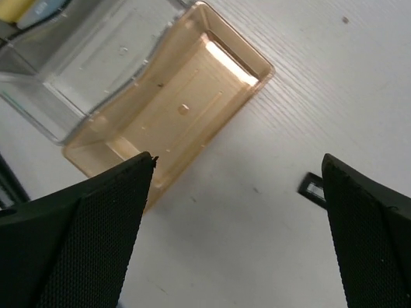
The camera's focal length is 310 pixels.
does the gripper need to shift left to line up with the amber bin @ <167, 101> yes
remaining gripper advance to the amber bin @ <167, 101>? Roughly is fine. about 12 cm
